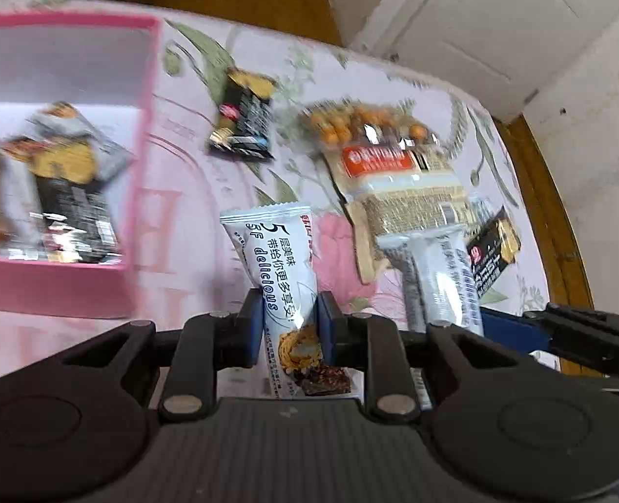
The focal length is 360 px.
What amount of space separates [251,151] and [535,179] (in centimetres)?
174.3

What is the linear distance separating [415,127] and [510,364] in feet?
1.062

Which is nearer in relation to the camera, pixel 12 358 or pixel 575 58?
pixel 12 358

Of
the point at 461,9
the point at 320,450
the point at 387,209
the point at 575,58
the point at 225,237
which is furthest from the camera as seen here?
the point at 575,58

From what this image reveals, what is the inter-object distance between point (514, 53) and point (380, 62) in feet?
4.044

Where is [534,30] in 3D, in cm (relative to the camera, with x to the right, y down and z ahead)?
(98.4, -90.0, 111.9)

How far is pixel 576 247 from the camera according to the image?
1353 mm

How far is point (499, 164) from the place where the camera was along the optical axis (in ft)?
1.716

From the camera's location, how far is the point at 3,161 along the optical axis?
208mm

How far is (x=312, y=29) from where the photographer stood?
128.5cm

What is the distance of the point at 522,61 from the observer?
1.296 meters

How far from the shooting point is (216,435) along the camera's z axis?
0.185 feet

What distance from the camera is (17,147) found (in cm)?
21.6

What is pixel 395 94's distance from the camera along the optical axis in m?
0.479

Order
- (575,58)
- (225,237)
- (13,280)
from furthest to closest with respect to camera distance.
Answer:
(575,58)
(225,237)
(13,280)

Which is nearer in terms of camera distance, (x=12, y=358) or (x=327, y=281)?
(x=12, y=358)

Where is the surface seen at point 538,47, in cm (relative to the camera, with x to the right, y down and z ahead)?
(104.5, -86.8, 120.0)

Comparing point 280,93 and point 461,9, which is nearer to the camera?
point 280,93

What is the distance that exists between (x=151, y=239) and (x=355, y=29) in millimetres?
1334

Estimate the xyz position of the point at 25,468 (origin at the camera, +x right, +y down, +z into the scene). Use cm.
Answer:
(-4.4, 3.7, 3.7)

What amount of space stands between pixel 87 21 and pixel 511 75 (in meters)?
1.742

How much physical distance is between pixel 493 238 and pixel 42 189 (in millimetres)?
431

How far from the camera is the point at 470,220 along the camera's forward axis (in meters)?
0.370
